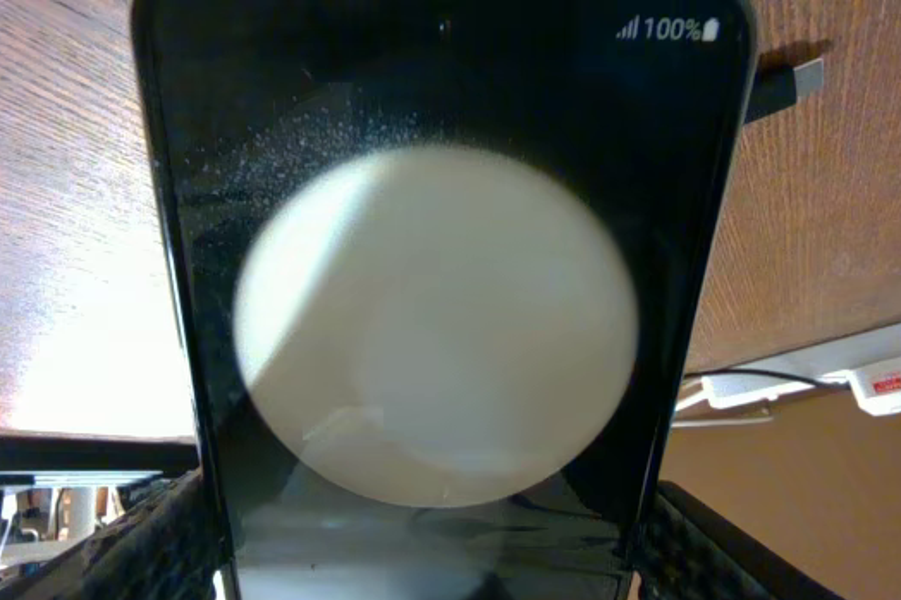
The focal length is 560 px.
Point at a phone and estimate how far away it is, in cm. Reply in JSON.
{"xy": [588, 88], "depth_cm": 5.9}
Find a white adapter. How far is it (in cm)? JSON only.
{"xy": [898, 384], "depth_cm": 39.7}
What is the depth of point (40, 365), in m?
0.238
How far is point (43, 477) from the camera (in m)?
0.359
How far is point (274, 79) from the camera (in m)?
0.060
